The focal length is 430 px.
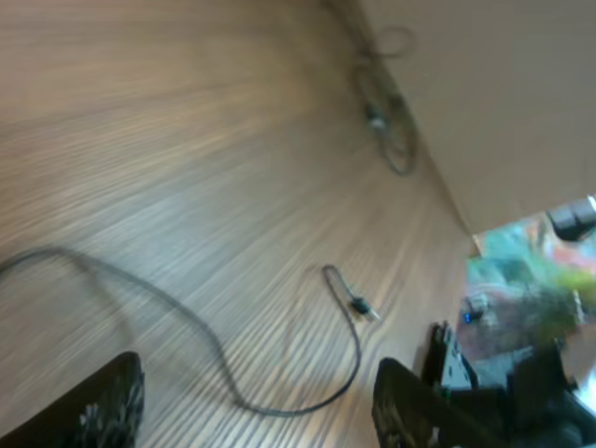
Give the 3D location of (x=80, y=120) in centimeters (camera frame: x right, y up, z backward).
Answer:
(-13.6, 6.4, -25.3)

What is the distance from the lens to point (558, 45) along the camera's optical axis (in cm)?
75.4

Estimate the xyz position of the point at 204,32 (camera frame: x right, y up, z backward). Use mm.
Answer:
(-89, 180, -391)

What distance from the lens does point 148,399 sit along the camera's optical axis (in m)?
0.23

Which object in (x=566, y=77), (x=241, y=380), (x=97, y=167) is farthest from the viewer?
(x=566, y=77)

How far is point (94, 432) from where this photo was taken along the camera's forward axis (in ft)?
0.22

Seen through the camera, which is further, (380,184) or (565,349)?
(380,184)

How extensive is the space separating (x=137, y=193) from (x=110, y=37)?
0.12 meters

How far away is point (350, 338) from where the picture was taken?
0.42m

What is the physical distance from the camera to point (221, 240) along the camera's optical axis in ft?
1.05

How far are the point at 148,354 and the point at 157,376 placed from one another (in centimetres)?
1.4

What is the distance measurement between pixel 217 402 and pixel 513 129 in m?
0.79

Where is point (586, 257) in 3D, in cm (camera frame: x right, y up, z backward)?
(149.1, -17.7, -230.3)

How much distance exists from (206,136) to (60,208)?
0.15 metres

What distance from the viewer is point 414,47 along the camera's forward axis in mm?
843

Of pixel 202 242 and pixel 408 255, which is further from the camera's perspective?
pixel 408 255

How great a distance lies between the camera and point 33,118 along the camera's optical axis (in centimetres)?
22.8

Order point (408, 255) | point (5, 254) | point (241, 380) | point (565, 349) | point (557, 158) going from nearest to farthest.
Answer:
1. point (5, 254)
2. point (241, 380)
3. point (565, 349)
4. point (408, 255)
5. point (557, 158)

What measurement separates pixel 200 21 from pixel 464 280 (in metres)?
0.64

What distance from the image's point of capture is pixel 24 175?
0.701ft

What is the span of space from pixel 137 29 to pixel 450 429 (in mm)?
348

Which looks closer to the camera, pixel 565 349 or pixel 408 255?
pixel 565 349

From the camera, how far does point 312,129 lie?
0.50m
